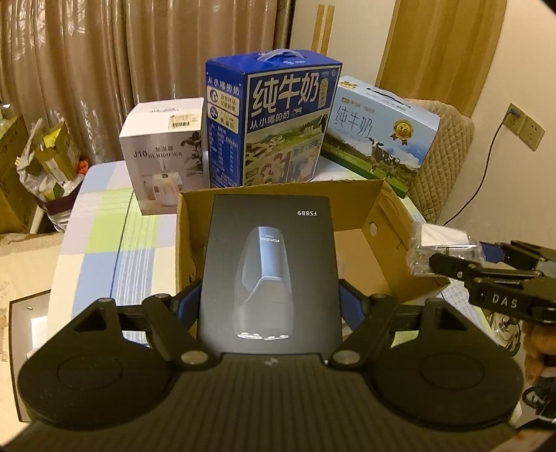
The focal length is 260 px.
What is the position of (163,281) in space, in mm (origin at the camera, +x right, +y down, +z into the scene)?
(-174, 99, 386)

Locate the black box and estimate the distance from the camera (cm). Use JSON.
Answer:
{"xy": [269, 264], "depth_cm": 13.8}

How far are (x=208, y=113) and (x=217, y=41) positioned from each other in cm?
104.5

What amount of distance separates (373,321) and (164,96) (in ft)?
4.896

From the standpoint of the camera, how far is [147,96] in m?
1.182

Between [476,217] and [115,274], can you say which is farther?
[476,217]

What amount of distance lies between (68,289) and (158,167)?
0.898ft

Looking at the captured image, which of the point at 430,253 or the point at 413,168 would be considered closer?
the point at 430,253

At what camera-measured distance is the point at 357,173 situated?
636mm

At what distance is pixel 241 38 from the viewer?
3.576ft

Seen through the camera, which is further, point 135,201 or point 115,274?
point 135,201

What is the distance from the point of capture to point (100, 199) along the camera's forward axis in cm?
48.2

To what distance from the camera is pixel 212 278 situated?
0.443 feet

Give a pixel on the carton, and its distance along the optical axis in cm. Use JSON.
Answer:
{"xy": [389, 240], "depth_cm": 41.4}

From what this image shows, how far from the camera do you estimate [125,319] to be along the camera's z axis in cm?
8.2

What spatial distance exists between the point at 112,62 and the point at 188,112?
110.2 cm

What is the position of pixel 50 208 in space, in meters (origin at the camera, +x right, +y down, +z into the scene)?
(-0.891, -0.046, 0.764)

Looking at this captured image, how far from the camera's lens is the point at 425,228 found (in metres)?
0.229

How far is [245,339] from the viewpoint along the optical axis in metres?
0.117
